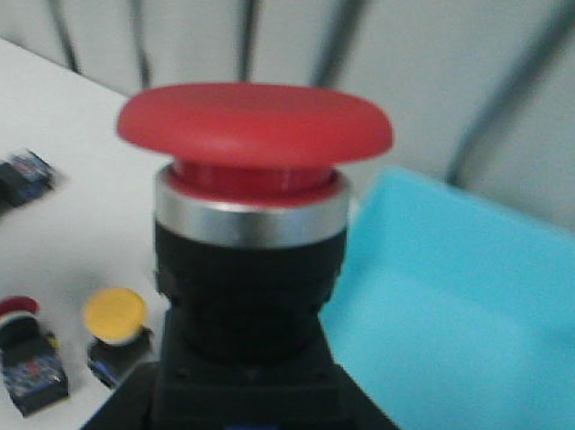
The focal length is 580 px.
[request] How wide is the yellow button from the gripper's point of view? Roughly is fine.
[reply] Just about 4 cm.
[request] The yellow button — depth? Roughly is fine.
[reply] 38 cm or so.
